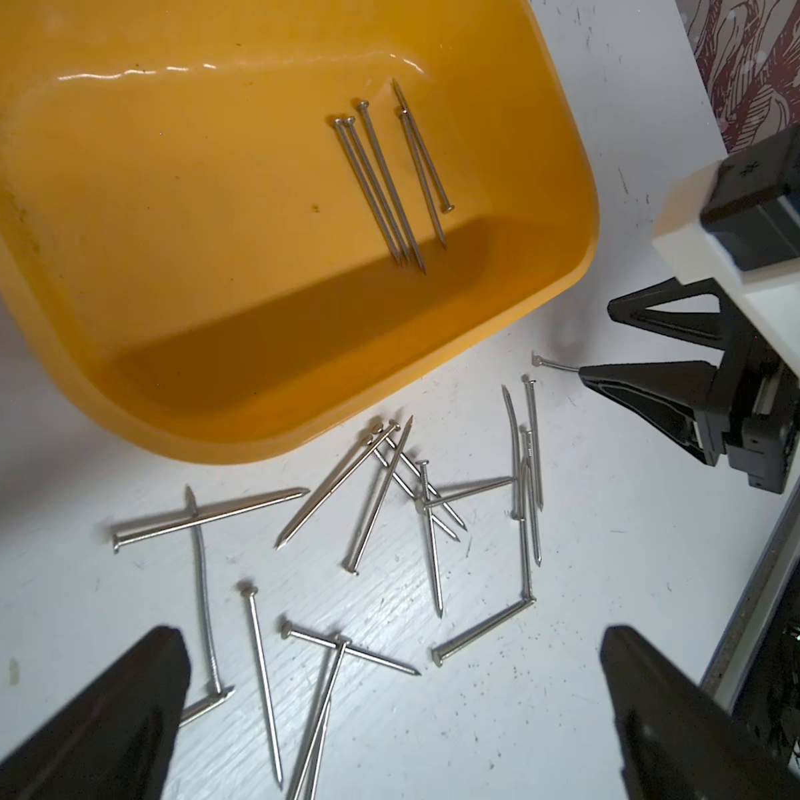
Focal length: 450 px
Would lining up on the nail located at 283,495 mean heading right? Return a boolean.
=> False
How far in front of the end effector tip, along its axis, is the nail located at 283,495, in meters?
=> 0.089
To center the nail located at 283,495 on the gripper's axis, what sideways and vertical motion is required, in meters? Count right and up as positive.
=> (-0.049, -0.035)
